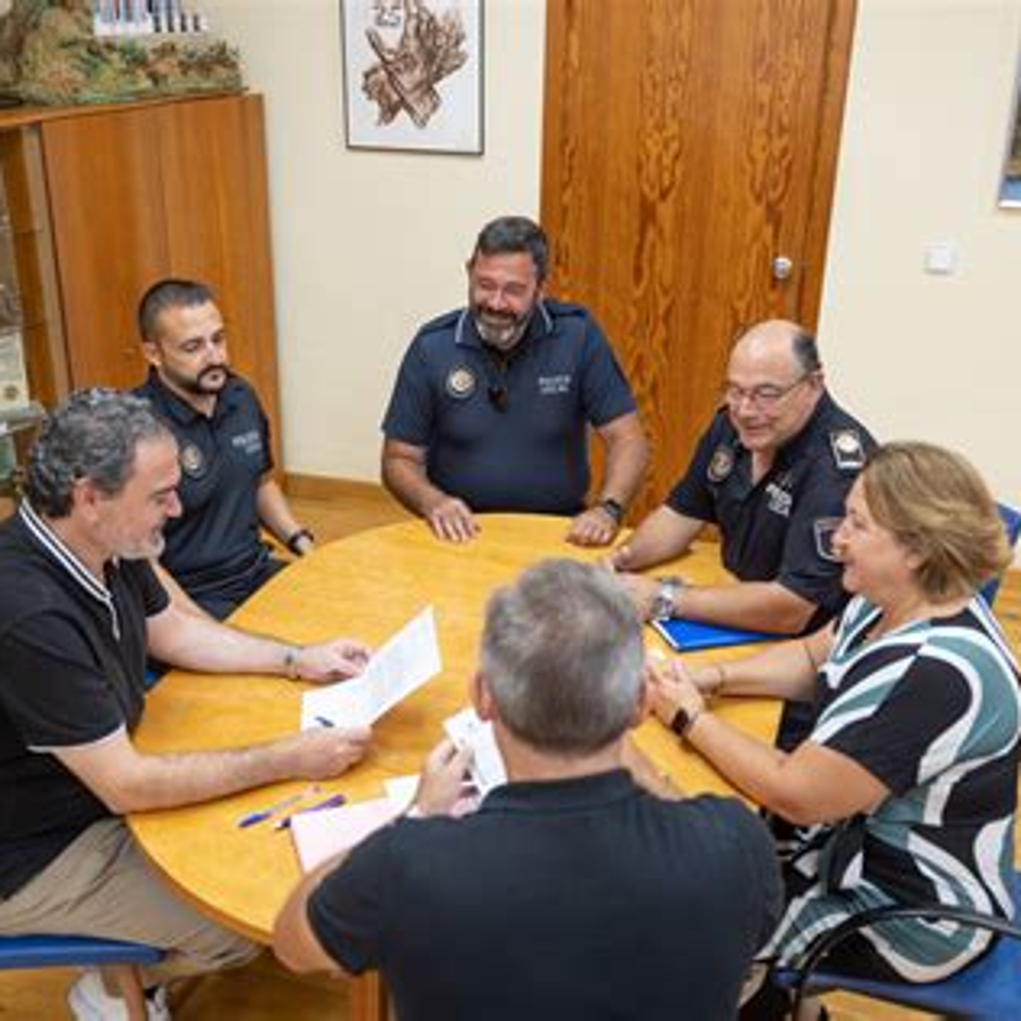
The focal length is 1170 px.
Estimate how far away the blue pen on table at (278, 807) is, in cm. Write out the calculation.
Edges: (237, 827), (318, 790)
Actual size ≈ 13.4 cm
Size in pixels = √((318 − 237)² + (827 − 790)²) = 89 px
Depth = focal length × actual size / size in pixels = 1170 × 13.4 / 89 = 176.2 cm
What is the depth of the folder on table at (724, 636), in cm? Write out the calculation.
Edges: (652, 622), (778, 640)
Actual size ≈ 25.2 cm
Size in pixels = √((778 − 652)² + (640 − 622)²) = 127 px
Depth = focal length × actual size / size in pixels = 1170 × 25.2 / 127 = 232.2 cm
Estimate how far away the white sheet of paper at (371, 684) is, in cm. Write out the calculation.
Edges: (302, 729), (437, 634)
Actual size ≈ 28.3 cm
Size in pixels = √((437 − 302)² + (729 − 634)²) = 165 px
Depth = focal length × actual size / size in pixels = 1170 × 28.3 / 165 = 200.7 cm
